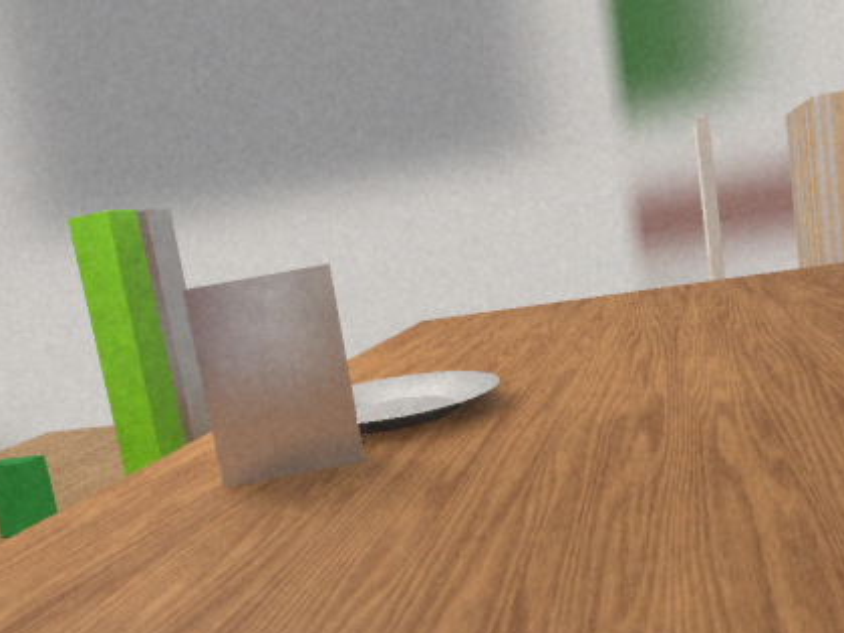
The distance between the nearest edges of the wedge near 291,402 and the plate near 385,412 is 3.1 centimetres.
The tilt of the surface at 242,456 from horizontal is 90°.
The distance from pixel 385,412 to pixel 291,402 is 18.4 centimetres.
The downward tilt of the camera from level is 5°.
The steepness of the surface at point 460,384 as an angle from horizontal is 20°.
